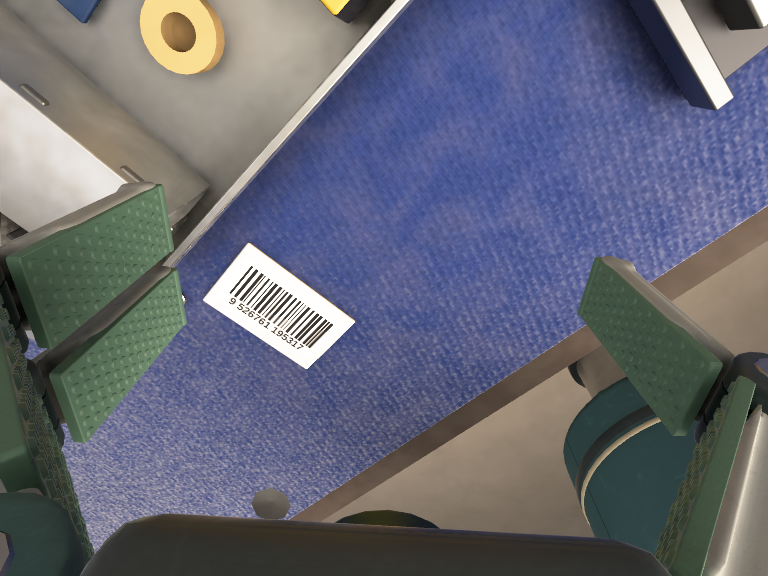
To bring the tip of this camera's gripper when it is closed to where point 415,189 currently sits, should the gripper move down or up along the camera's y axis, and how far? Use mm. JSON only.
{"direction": "up", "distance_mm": 86}

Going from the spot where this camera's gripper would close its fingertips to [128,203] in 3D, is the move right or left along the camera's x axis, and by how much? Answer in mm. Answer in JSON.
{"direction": "left", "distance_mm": 81}

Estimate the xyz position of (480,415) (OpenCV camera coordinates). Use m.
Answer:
(0.125, 0.165, 0.565)

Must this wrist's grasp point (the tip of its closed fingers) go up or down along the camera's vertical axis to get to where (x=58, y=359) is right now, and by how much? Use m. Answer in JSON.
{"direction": "down", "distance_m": 0.027}

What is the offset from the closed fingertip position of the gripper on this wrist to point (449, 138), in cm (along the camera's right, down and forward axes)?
(5.9, -12.6, 21.2)

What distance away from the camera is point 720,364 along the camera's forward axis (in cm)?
11.2

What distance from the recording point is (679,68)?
0.33 m

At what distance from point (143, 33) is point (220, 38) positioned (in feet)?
0.18

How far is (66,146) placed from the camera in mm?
300

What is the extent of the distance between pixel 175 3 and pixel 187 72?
0.147ft

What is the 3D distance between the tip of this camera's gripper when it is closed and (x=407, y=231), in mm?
260

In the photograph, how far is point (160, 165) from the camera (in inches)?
13.99

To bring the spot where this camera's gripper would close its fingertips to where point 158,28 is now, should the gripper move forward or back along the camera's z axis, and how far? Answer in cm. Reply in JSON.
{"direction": "forward", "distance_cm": 14.8}

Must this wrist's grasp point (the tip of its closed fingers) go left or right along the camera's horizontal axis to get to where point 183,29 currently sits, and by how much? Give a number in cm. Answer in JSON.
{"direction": "left", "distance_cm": 15.5}

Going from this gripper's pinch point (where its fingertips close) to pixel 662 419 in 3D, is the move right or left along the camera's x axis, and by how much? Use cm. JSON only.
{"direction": "right", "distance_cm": 8.2}

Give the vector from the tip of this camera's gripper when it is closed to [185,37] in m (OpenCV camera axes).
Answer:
(-0.155, -0.189, 0.166)

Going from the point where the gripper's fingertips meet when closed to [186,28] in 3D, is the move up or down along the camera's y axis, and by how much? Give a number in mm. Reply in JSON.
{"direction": "up", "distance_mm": 195}

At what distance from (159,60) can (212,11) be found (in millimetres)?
55

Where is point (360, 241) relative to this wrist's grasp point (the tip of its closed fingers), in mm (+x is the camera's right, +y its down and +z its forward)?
(-23, -40, 260)

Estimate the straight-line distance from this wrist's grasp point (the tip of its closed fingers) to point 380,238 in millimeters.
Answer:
262
